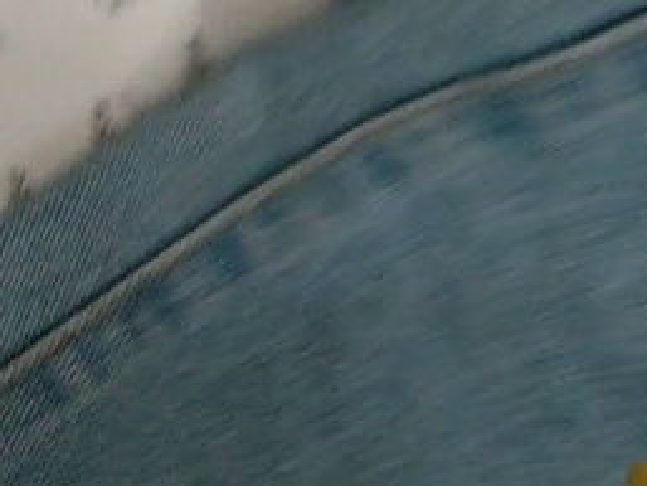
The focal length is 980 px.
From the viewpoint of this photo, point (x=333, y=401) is 167 millimeters away.
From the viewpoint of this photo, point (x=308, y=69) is 160 millimeters away.
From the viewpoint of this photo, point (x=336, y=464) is 168 millimeters away.
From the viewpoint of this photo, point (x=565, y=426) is 176 millimeters away.
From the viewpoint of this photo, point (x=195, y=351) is 160 millimeters away.
